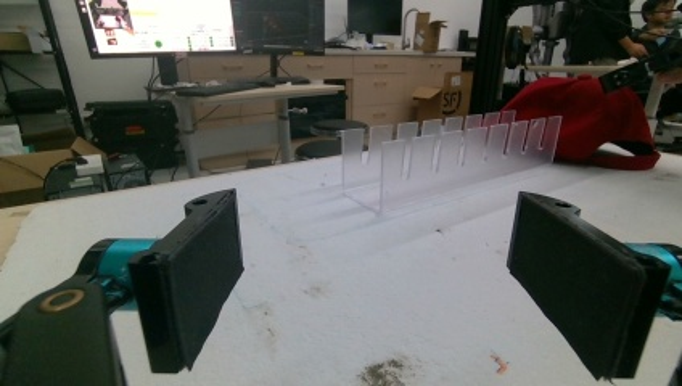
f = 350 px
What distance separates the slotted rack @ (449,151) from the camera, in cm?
Its depth is about 35.1 centimeters.
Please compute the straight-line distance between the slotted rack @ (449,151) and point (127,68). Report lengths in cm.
Approximately 297.0 centimeters.
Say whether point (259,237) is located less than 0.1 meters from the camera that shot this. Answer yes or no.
no
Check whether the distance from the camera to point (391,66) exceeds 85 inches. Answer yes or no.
yes
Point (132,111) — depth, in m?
2.224 meters, roughly.
